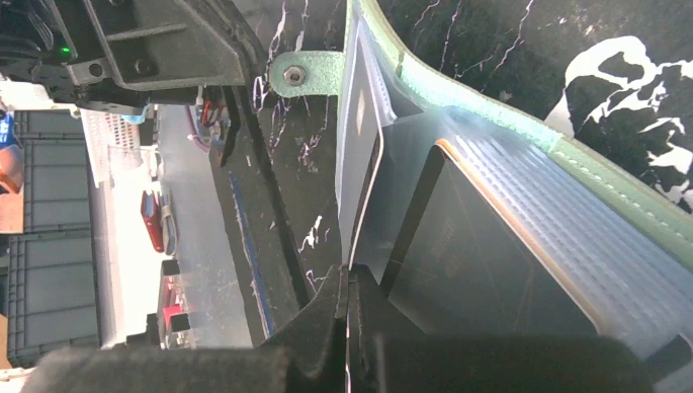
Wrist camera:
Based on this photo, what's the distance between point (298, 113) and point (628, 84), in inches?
approx 7.8 in
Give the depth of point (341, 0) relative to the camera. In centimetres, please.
22.0 cm, roughly.
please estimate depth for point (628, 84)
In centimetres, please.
Depth: 10.2 cm.
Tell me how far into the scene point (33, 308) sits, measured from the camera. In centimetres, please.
Looks like 201.9 cm.
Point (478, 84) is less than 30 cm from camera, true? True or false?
true
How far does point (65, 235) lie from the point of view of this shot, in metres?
Approximately 2.255 m.
